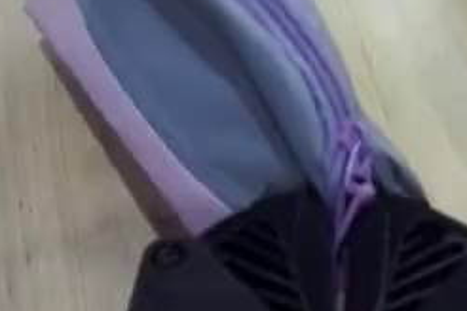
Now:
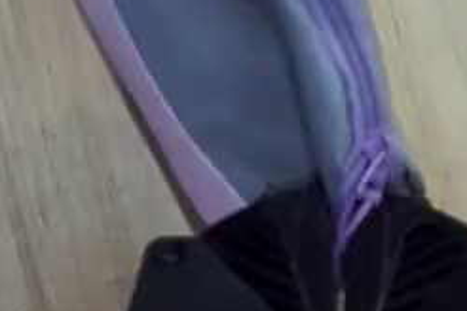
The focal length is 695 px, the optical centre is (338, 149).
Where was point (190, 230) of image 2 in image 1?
hidden
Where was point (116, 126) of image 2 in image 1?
[95, 201]
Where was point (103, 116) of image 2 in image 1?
[83, 192]
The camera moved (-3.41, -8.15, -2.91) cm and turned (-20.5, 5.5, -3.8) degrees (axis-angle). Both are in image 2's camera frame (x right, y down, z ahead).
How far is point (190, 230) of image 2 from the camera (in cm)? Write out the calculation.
Same point in image 1: hidden, so can't triangulate
Depth by eye: about 31.5 cm
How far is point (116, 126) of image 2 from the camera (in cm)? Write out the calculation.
Same point in image 1: (95, 201)
Lens distortion: small
Without the rotation = (95, 201) rotated by (20.5, -5.5, 3.8) degrees = (10, -77)
Parallax in y = -77 - 126 = -203 px
Pixels from centre = -77 - 149 = -226 px
Depth = (focal length * move down - pixels from centre * move ahead) / parallax = (695 * (-8.15) - (-226) * (-2.91)) / (-203) = (-5664.25 - 657.66) / (-203) = -6321.91 / (-203) = 31.1 cm
